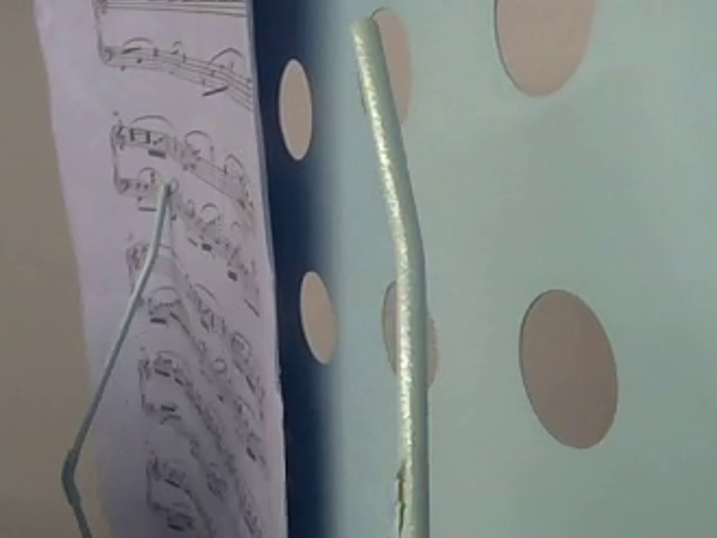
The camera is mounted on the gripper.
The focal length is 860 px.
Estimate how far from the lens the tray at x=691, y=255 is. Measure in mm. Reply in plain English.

The tray at x=691, y=255 appears at a camera distance of 86mm.

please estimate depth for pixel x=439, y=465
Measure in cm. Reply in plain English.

The depth of pixel x=439, y=465 is 14.1cm.

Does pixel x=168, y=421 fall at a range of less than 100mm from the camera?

No.

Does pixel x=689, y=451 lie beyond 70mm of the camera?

Yes.

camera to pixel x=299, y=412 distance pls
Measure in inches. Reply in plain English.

Pixel x=299, y=412 appears at a camera distance of 7.4in.

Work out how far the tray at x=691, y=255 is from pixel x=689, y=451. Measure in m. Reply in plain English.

The distance from the tray at x=691, y=255 to pixel x=689, y=451 is 0.022m.

